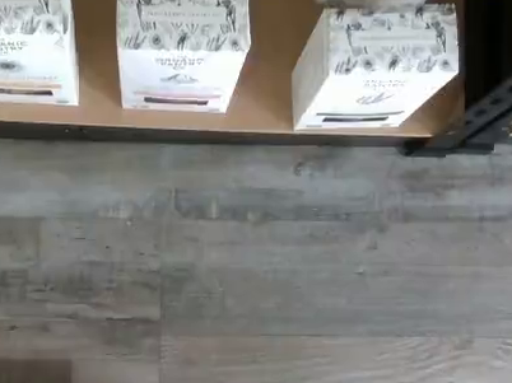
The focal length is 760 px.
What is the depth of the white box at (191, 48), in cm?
69.6
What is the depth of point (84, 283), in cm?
93.4
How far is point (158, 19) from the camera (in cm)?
70.0
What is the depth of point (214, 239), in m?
0.944
